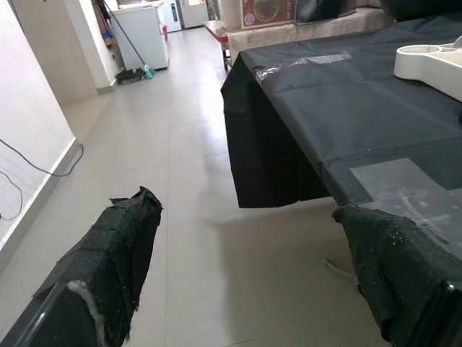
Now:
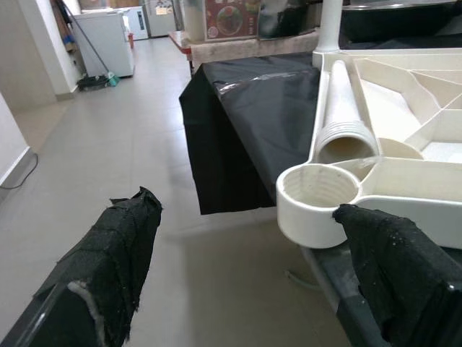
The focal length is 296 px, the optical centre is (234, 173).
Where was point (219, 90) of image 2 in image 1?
[260, 76]
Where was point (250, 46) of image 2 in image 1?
[288, 31]
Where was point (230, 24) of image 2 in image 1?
[267, 10]
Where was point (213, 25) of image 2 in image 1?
[249, 12]
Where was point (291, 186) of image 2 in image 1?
moved
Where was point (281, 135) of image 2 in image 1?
[327, 117]
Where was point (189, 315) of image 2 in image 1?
[226, 298]
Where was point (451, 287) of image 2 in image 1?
on the gripper
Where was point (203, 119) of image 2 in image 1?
[240, 107]
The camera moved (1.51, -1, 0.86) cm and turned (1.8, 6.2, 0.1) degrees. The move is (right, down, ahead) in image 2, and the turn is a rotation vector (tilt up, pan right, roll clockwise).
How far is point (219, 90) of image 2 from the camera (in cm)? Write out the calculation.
Match in image 1: (260, 76)
Lens distortion: small
Corrected for the turn = (260, 76) rotated by (-1.8, -6.2, -0.1) degrees = (228, 87)
Disparity in x = 228 - 219 = 9 px, too small to triangulate
Depth: about 55.7 cm
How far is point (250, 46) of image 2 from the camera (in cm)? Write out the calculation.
Match in image 1: (288, 31)
Lens distortion: small
Corrected for the turn = (288, 31) rotated by (-1.8, -6.2, -0.1) degrees = (255, 44)
Disparity in x = 255 - 250 = 5 px, too small to triangulate
Depth: about 107.5 cm
